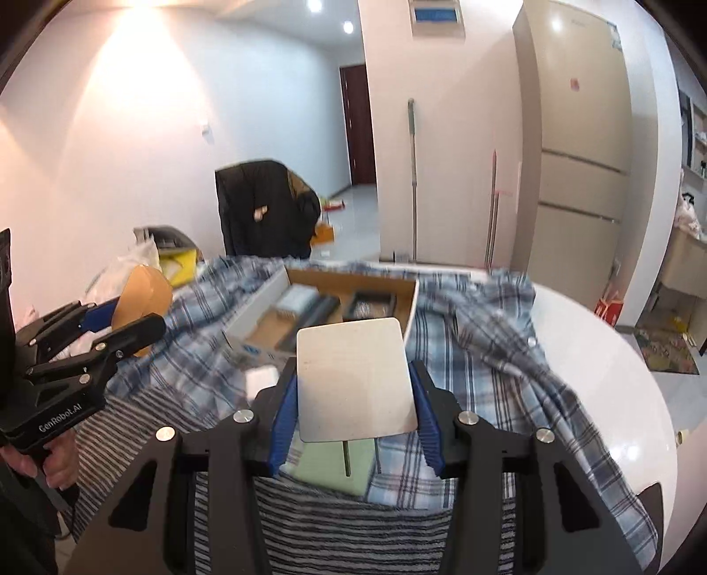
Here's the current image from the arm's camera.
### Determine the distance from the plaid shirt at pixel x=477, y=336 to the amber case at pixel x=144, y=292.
roughly 34.7 centimeters

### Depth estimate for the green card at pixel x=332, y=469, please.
That's 21.5 centimeters.

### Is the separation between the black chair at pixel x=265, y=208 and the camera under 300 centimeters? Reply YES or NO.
YES.

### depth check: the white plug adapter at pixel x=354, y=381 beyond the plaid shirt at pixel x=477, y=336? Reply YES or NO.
NO.

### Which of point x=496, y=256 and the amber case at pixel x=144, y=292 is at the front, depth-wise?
The amber case at pixel x=144, y=292, it seems.

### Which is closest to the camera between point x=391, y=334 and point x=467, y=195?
Point x=391, y=334.

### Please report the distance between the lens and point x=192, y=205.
Point x=192, y=205 sits about 170.0 centimeters away.

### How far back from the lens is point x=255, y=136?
It's 214.3 centimeters away.

